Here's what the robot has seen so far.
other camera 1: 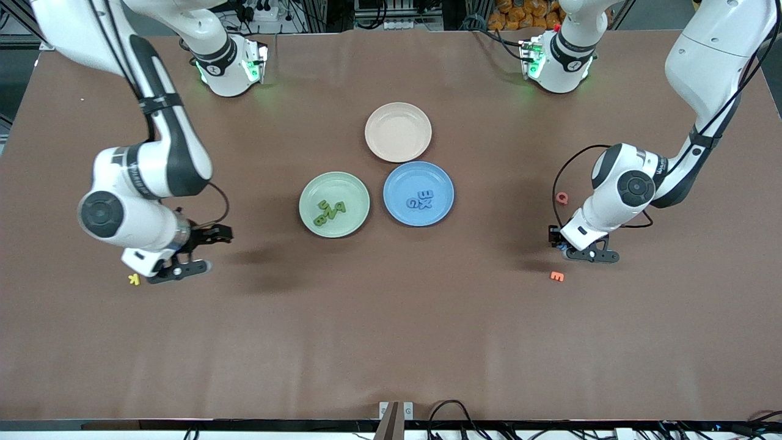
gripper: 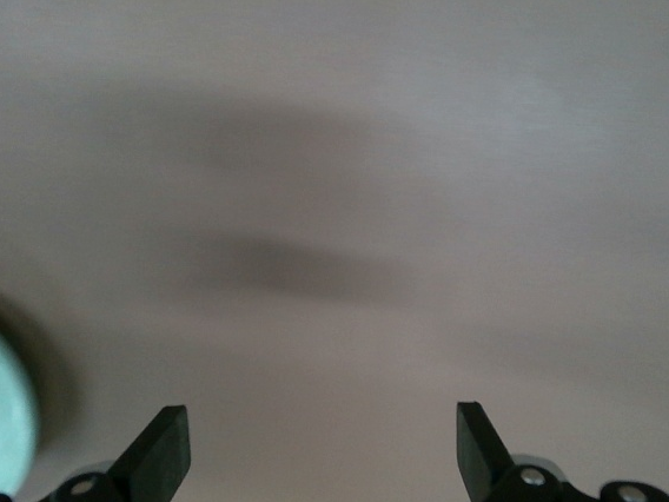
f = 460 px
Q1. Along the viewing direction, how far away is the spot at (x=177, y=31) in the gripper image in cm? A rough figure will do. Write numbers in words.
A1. Twenty-six centimetres.

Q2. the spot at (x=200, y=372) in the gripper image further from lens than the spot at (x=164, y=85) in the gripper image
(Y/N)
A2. Y.

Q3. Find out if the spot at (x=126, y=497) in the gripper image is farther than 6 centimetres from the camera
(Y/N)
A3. Y.

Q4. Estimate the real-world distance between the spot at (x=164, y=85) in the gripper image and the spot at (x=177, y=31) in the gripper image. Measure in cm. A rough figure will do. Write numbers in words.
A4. Three centimetres.

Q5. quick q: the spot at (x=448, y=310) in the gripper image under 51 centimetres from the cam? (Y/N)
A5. Y.

